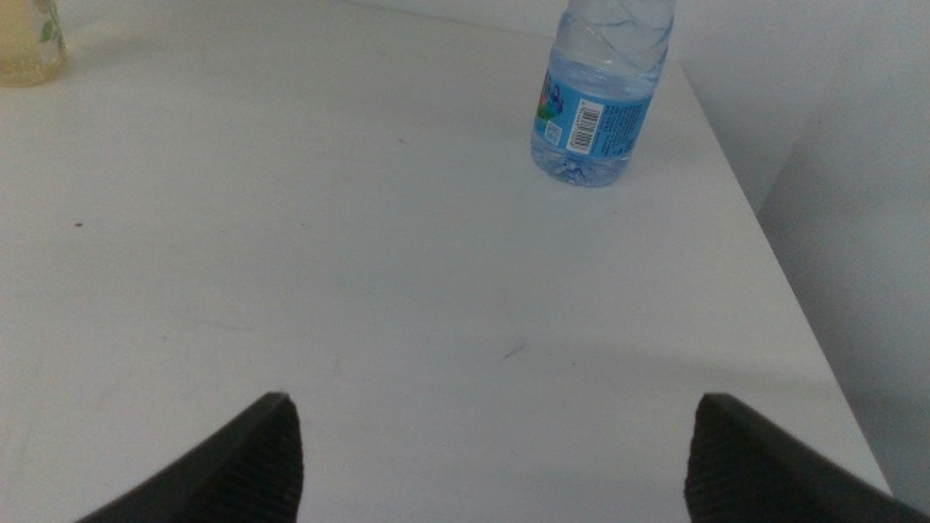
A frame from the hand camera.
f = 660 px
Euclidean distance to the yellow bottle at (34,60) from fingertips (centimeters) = 41.7
